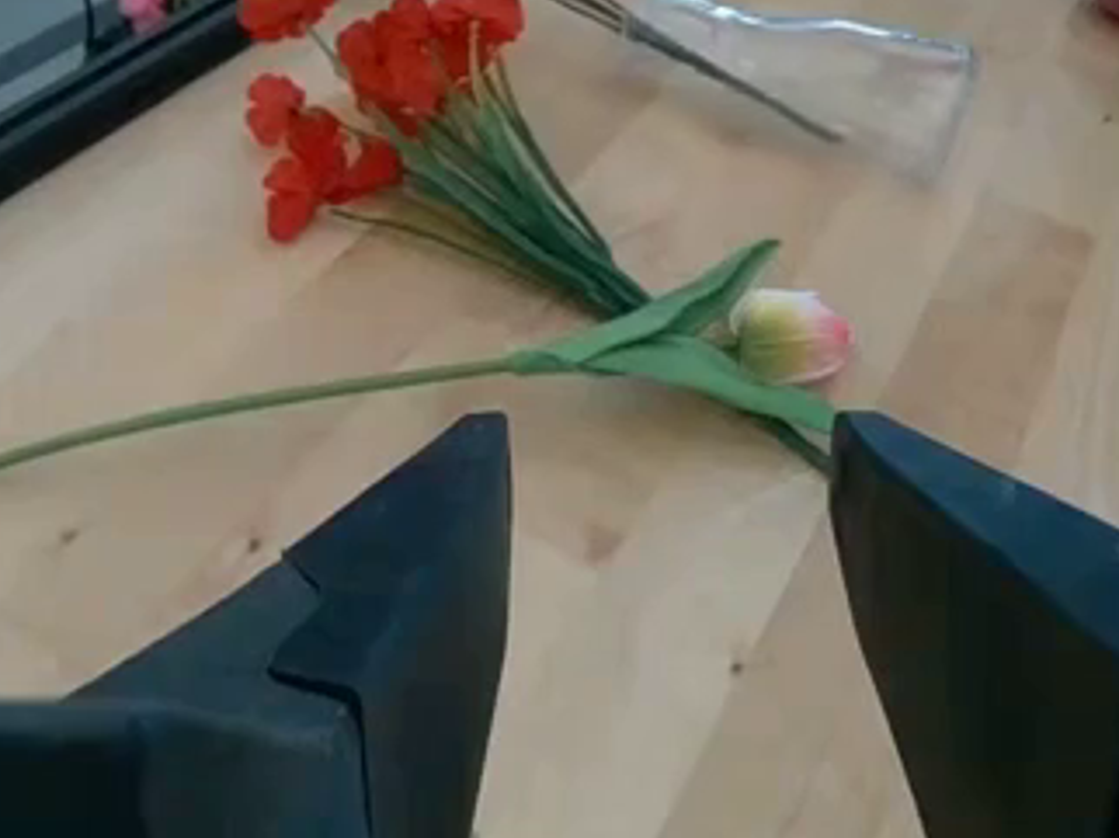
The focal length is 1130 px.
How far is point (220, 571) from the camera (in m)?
0.312
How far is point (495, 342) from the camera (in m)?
0.384
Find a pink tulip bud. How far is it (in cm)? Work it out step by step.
Position in the image: (790, 332)
Endpoints: (734, 337), (849, 337)
Size in the image = 849 - 734 = 115 px
Physical size ≈ 3.9 cm
Depth = focal length × physical size / size in the image = 1130 × 3.9 / 115 = 38.3 cm
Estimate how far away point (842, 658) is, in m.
0.314
